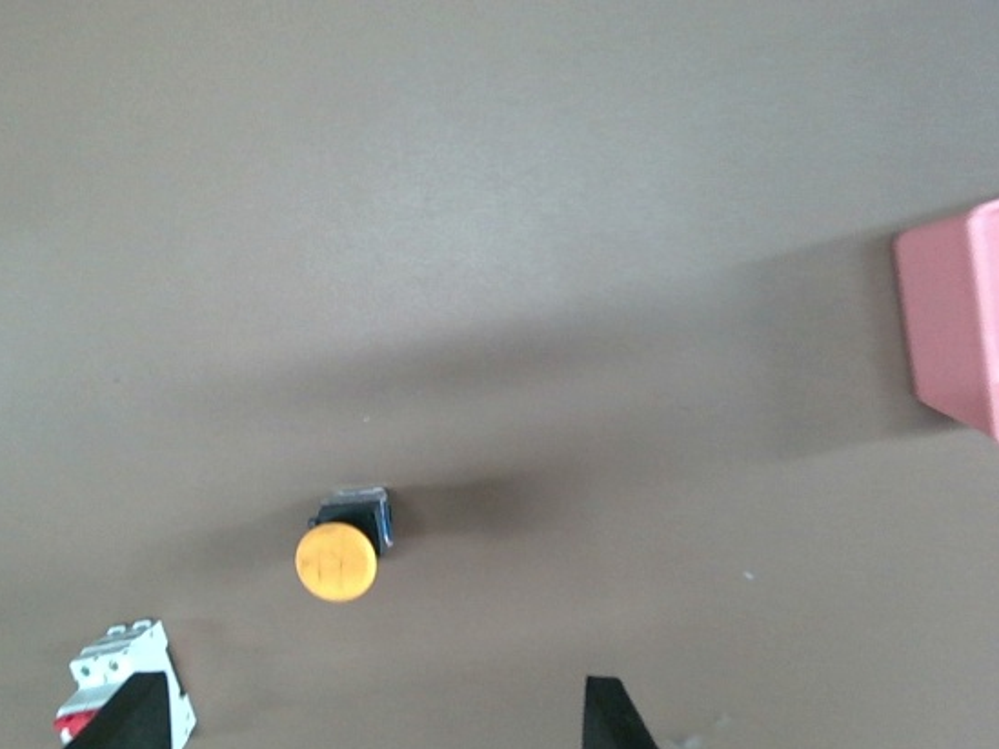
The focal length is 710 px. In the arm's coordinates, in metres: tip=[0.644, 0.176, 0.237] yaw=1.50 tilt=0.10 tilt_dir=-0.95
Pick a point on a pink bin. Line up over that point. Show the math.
Pink bin: at (954, 259)
Spot straight below the gripper: (440, 467)
Error right in the picture ≈ 0.233 m
Error up in the picture ≈ 0.110 m
Picture right, in the arm's axes = (cos(yaw), sin(yaw)) = (cos(1.50), sin(1.50)) = (0.071, 0.997)
Picture up, in the arm's axes = (-sin(yaw), cos(yaw)) = (-0.997, 0.071)
Move = error right × picture right + error up × picture up = 0.233 × (0.071, 0.997) + 0.110 × (-0.997, 0.071) = (-0.093, 0.240) m
Goal = tip + move = (0.644, 0.176) + (-0.093, 0.240) = (0.551, 0.416) m
Distance to move = √((-0.093)² + 0.240²) = 0.257 m
Lined up before moving (within 0.02 m)? 0.257 ≥ 0.02, so no
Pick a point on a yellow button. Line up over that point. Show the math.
Yellow button: at (335, 553)
Spot straight below the gripper: (440, 467)
Error right in the picture ≈ -0.046 m
Error up in the picture ≈ -0.025 m
Picture right, in the arm's axes = (cos(yaw), sin(yaw)) = (cos(1.50), sin(1.50)) = (0.071, 0.997)
Picture up, in the arm's axes = (-sin(yaw), cos(yaw)) = (-0.997, 0.071)
Move = error right × picture right + error up × picture up = -0.046 × (0.071, 0.997) + (-0.025) × (-0.997, 0.071) = (0.022, -0.048) m
Goal = tip + move = (0.644, 0.176) + (0.022, -0.048) = (0.666, 0.128) m
Distance to move = √(0.022² + (-0.048)²) = 0.053 m
Lined up before moving (within 0.02 m)? 0.053 ≥ 0.02, so no
